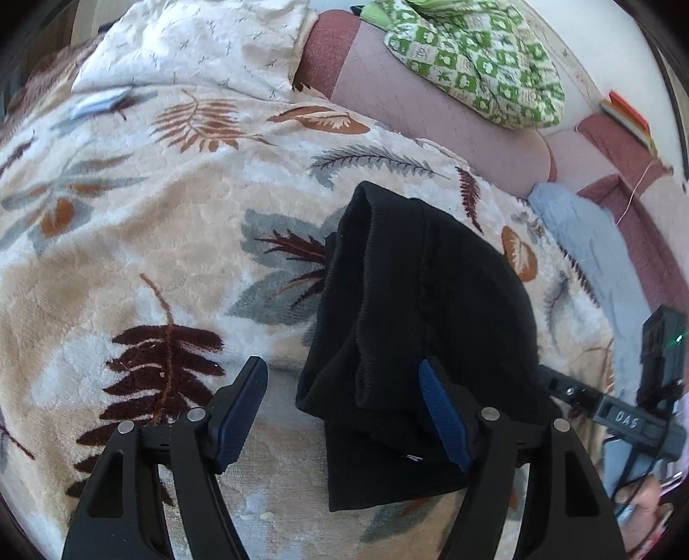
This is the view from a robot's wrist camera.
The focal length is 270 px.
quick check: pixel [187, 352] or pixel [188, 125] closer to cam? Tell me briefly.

It's pixel [187, 352].

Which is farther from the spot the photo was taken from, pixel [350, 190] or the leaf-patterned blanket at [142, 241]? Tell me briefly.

Pixel [350, 190] is further.

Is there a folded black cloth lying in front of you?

Yes, a folded black cloth is lying in front of you.

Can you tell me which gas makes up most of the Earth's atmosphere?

Nitrogen

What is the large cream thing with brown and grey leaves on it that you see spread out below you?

It is a blanket with a leaf pattern.

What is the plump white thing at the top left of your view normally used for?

Resting your head on

